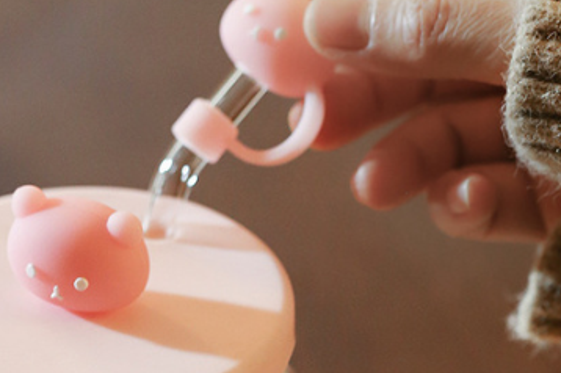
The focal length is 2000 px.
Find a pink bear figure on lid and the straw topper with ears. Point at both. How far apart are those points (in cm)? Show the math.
Pink bear figure on lid: at (77, 251), depth ≈ 37.4 cm
Straw topper with ears: at (270, 66), depth ≈ 40.8 cm
Difference in the image plane ≈ 5.6 cm
Depth difference = 40.8 − 37.4 = 3.4 cm
Straight-line distance = √(difference in the image plane² + depth difference²) = √(5.6² + 3.4²) = 6.6 cm
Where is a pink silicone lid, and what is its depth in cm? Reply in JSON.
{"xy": [77, 358], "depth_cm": 37.4}
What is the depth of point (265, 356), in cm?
37.7
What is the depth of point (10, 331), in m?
0.380
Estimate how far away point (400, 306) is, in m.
0.569
